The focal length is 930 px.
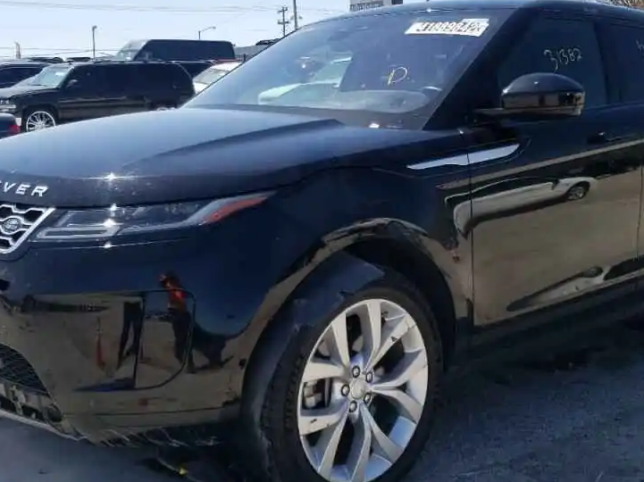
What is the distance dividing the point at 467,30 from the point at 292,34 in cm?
118

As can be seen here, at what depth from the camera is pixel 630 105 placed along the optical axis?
4.41m

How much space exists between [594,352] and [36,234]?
10.8ft

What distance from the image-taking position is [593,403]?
429 centimetres

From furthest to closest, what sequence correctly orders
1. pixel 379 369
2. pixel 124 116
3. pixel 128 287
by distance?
pixel 124 116 > pixel 379 369 > pixel 128 287

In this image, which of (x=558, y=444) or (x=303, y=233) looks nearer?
(x=303, y=233)

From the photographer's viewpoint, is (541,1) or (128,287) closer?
(128,287)

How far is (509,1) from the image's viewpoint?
13.5 ft

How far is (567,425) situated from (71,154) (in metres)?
2.37

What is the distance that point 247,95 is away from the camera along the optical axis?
4.31m

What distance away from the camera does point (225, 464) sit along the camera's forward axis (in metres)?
3.43

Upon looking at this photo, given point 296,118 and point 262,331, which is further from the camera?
point 296,118

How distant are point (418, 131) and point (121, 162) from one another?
1113 millimetres

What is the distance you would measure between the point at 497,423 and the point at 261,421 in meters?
1.48

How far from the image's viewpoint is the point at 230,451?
311cm

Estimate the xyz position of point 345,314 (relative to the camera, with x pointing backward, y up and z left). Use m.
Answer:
(-3.08, -0.24, -0.08)

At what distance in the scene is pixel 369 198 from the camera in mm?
3190

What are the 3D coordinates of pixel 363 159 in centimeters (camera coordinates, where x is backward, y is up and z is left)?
(-324, 29, -15)

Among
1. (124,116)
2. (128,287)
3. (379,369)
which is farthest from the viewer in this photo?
(124,116)

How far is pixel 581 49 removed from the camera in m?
4.29

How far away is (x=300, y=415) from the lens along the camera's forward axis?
3.03m

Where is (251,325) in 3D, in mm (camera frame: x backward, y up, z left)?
(-2865, -259, 217)

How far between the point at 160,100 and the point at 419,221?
660 inches
